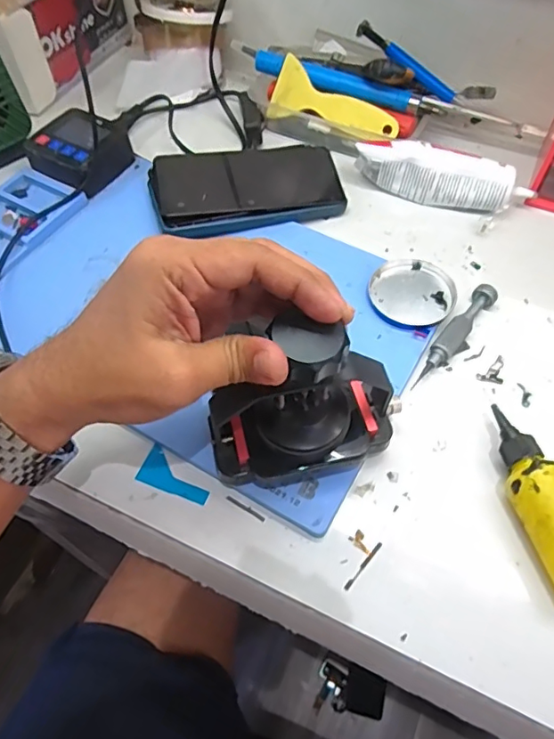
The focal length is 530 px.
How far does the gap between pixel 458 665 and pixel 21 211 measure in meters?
0.463

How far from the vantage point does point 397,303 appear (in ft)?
1.318

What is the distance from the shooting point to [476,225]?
455mm

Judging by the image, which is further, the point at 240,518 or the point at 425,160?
the point at 425,160

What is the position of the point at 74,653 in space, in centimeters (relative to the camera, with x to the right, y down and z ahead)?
(-17.5, 24.5, 45.9)

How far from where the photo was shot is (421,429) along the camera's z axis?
0.355m

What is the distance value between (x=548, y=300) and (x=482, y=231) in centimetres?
8.1

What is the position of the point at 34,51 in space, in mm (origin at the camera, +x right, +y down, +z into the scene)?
(-231, -304, 508)

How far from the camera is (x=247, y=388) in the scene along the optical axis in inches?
11.52

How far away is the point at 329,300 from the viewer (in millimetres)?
245

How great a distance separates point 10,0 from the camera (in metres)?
0.490

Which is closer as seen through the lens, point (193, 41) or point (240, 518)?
point (240, 518)

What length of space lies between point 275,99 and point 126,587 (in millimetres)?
480

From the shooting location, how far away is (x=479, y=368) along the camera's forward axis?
1.249 ft

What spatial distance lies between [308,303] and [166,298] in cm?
6.4

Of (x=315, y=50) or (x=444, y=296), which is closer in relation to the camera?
(x=444, y=296)

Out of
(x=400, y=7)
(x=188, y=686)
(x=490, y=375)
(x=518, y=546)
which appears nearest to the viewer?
(x=518, y=546)

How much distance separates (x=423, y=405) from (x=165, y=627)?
30.1 centimetres

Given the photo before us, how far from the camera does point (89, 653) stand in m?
0.457

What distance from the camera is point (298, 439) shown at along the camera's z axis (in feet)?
0.994

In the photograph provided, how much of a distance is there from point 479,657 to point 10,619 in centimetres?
97.3

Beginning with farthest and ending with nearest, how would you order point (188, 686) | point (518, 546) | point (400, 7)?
point (400, 7)
point (188, 686)
point (518, 546)

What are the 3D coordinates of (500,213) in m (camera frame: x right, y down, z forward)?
(0.190, -0.133, 0.453)
